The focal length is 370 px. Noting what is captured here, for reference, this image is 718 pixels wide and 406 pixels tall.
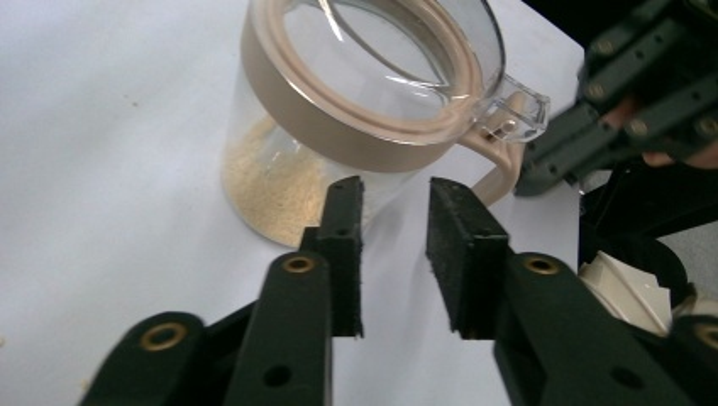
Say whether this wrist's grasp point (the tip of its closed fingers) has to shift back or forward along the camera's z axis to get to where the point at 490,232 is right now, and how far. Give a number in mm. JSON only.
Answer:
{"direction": "back", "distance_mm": 36}

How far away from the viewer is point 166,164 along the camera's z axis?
16.6cm

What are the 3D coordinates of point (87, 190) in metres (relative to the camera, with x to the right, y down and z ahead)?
(-0.111, -0.005, 0.149)

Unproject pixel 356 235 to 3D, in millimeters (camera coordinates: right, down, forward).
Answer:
(-1, 7, 76)

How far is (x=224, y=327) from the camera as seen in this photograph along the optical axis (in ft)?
0.22

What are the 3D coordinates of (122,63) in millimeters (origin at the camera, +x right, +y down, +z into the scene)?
(-116, -69, 179)

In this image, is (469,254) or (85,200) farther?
(85,200)

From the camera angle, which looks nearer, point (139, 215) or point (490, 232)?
point (490, 232)

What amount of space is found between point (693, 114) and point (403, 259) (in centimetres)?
13.4

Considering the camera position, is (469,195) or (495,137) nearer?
(469,195)

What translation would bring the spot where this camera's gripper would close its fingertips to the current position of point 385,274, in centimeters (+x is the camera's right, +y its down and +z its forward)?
(0.3, 3.4, 7.5)

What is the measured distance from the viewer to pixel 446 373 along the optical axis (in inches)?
6.95

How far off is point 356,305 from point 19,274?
12.9 cm

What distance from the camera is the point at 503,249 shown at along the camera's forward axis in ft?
0.25

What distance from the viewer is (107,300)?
13.5cm

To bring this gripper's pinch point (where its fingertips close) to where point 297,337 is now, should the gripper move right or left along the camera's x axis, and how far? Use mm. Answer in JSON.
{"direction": "left", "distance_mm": 19}

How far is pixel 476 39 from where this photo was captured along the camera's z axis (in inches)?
5.04

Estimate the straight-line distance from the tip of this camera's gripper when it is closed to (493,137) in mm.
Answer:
49

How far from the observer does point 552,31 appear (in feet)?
1.25

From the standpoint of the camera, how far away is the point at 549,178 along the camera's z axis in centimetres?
14.9

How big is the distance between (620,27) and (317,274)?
0.17 meters

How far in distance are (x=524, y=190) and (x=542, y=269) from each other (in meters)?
0.09

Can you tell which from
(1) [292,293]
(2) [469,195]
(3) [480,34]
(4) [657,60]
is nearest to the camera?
(1) [292,293]

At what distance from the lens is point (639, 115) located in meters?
0.14

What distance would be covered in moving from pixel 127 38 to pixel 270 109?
0.14 metres

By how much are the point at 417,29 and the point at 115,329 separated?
15.4 centimetres

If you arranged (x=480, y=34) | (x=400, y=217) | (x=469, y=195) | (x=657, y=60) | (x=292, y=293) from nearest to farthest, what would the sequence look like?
(x=292, y=293)
(x=469, y=195)
(x=480, y=34)
(x=657, y=60)
(x=400, y=217)
